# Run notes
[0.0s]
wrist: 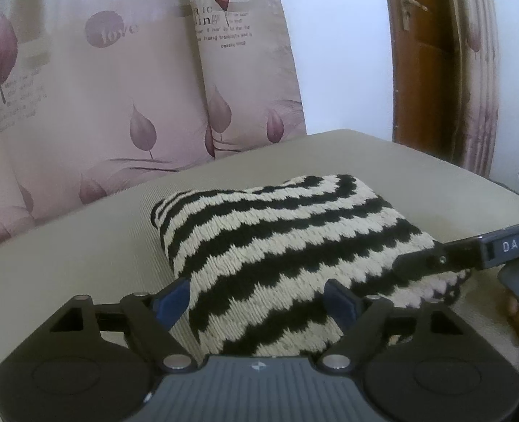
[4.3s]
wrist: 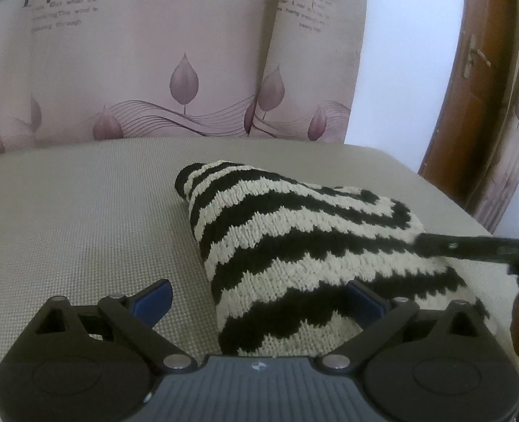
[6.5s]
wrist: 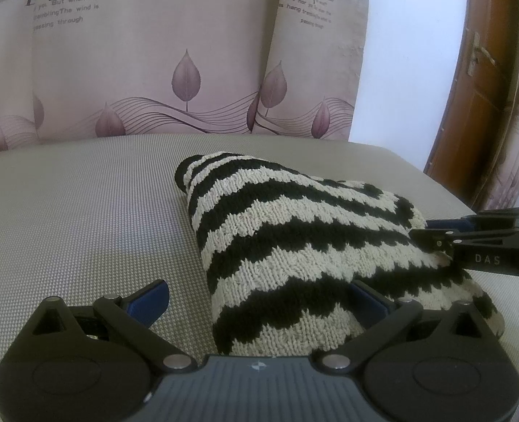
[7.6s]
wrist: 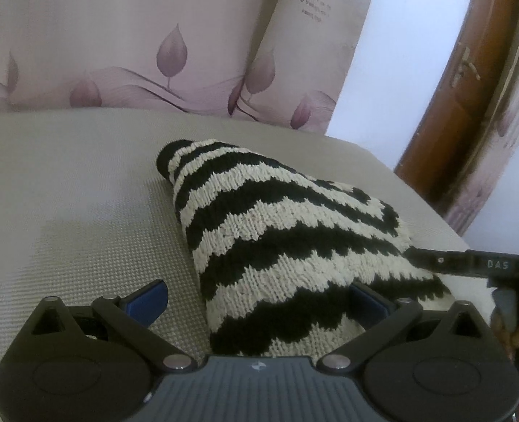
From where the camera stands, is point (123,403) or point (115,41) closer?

Point (123,403).

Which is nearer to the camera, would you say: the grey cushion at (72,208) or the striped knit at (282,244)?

The striped knit.

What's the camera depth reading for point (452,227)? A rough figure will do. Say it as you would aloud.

One thousand one hundred thirty-three millimetres.

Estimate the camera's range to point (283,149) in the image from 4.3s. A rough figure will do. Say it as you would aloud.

Five hundred nine millimetres.

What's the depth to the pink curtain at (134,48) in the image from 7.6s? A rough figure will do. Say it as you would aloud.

Three hundred thirty-nine millimetres.

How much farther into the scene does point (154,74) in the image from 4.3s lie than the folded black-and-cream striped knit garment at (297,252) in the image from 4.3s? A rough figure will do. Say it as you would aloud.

Two hundred forty-five millimetres.

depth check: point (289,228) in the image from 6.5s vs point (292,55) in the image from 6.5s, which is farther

Point (292,55) in the image from 6.5s.

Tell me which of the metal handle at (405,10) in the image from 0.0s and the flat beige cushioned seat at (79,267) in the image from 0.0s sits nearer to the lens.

The flat beige cushioned seat.

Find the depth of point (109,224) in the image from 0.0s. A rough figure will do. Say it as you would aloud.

Three hundred ninety-five millimetres.

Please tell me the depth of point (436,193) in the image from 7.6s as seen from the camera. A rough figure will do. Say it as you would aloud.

One thousand eighty millimetres.

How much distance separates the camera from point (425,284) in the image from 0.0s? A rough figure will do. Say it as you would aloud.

One hundred seventy-three millimetres.

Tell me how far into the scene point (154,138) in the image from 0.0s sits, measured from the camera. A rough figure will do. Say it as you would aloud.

Five hundred four millimetres.

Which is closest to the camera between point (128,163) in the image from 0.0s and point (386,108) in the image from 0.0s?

Point (128,163) in the image from 0.0s.

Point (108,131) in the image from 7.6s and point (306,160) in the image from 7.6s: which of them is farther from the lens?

Point (306,160) in the image from 7.6s.

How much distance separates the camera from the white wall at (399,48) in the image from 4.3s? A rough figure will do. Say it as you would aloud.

Five hundred twenty-seven millimetres.

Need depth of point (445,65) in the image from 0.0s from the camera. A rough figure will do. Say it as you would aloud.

Eight hundred sixteen millimetres.

